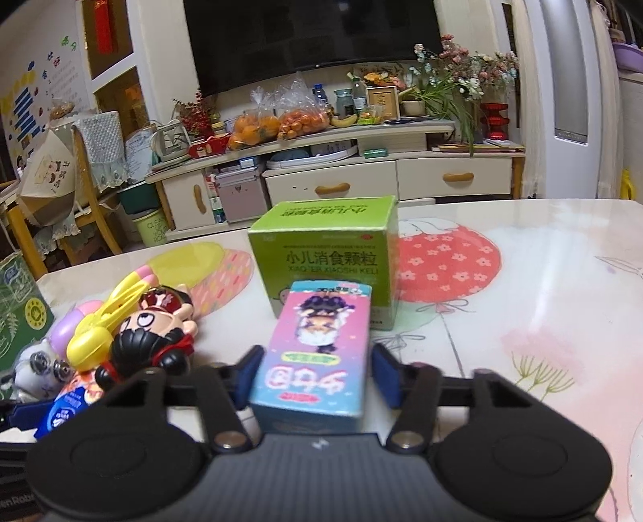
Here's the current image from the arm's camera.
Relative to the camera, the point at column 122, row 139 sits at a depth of 1279 millimeters.
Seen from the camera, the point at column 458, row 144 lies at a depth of 1020 millimeters.
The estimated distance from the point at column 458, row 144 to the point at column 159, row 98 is 1472 millimeters.
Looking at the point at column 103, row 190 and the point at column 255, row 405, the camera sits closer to the point at column 255, row 405.
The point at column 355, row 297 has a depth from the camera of 135 millimeters.
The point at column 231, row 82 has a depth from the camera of 1126 millimeters.
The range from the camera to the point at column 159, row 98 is 1197 millimeters.
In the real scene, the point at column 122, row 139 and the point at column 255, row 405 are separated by 1817 millimeters, point to point.
